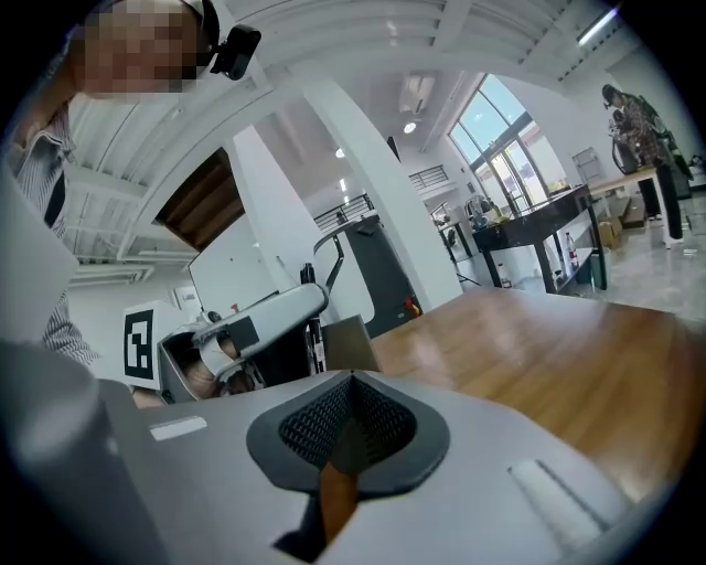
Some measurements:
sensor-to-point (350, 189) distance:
5.85 meters
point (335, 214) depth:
5.98 meters
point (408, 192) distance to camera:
0.80 meters
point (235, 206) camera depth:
1.71 meters
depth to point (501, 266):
0.91 meters
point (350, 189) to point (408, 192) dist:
5.99 meters
